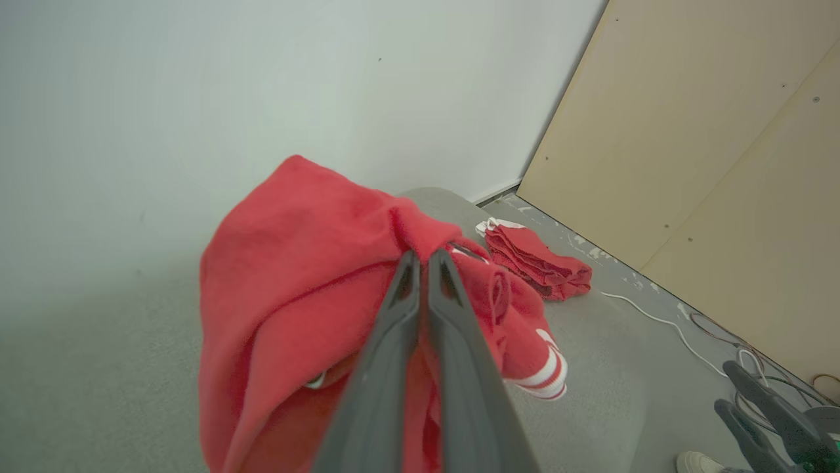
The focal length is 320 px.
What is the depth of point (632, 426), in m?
0.364
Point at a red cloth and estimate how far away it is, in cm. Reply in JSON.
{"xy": [558, 274], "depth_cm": 44.5}
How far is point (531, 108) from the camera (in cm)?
106.5
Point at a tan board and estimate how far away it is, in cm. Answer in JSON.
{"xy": [674, 97], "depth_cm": 84.9}
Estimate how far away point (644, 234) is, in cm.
104.0
